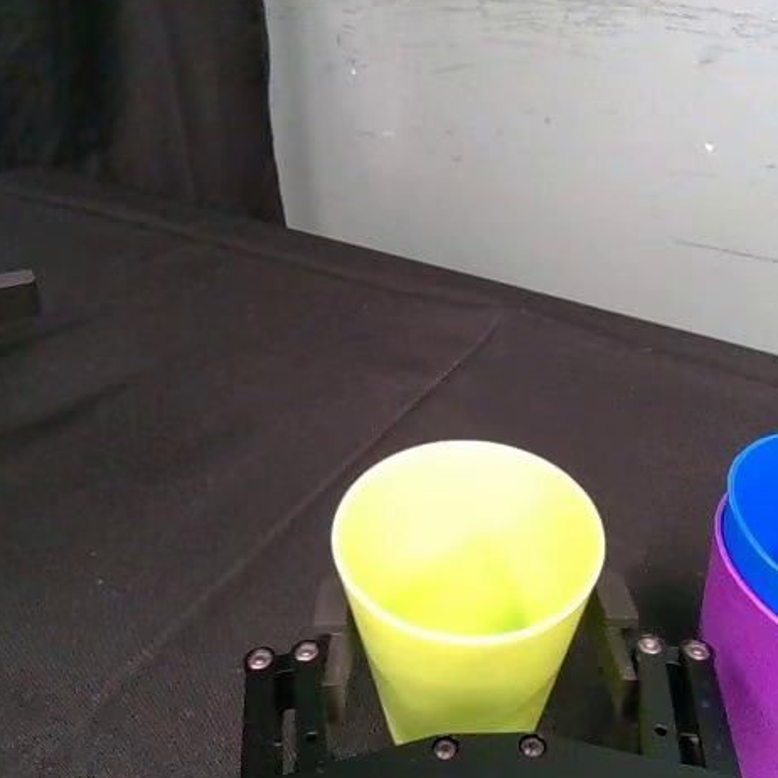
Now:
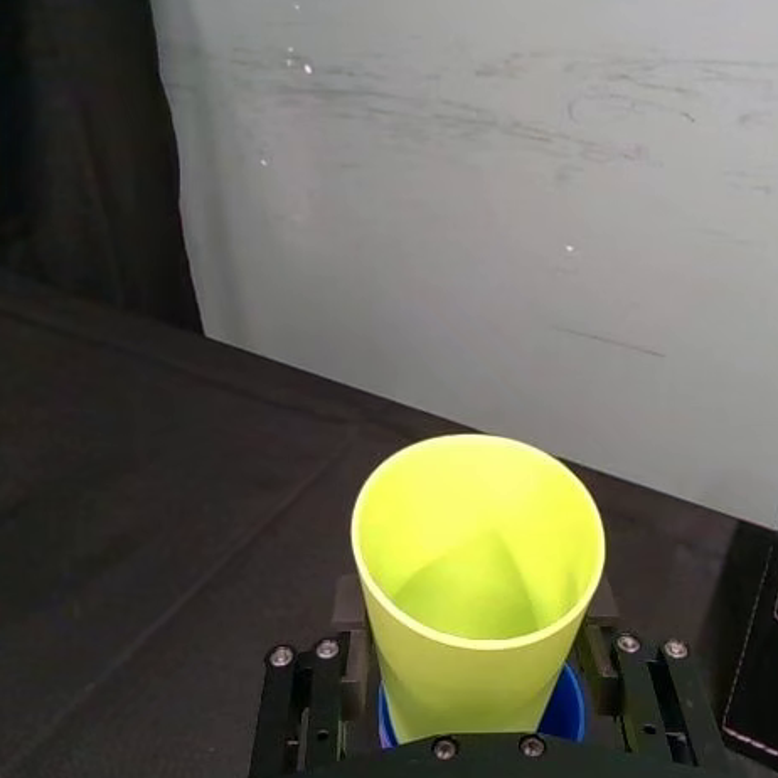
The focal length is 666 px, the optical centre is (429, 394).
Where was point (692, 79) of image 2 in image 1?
out of view
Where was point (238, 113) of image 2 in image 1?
[329, 16]
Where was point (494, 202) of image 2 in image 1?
[622, 98]
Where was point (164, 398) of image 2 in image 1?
[275, 286]
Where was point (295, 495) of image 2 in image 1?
[444, 377]
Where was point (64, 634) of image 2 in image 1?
[200, 507]
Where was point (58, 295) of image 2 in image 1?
[144, 197]
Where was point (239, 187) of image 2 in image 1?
[326, 102]
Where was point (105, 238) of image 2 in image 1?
[184, 154]
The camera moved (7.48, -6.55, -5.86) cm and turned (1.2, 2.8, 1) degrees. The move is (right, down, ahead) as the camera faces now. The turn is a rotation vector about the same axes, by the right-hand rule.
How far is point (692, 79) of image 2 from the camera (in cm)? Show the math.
Match in image 1: out of view, so can't triangulate
Depth by eye ~ 52.4 cm
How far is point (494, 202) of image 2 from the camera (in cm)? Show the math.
Match in image 1: (622, 98)
Lens distortion: small
Without the rotation = (622, 98) rotated by (-1.2, -2.8, -1) degrees = (581, 115)
Disparity in x = 581 - 494 = 87 px
Pixels from centre = 581 - 429 = 152 px
Depth = (focal length * move right - pixels from centre * move ahead) / disparity = (666 * 7.48 - 152 * (-5.86)) / 87 = (4981.68 - (-890.72)) / 87 = 5872.4 / 87 = 67.5 cm
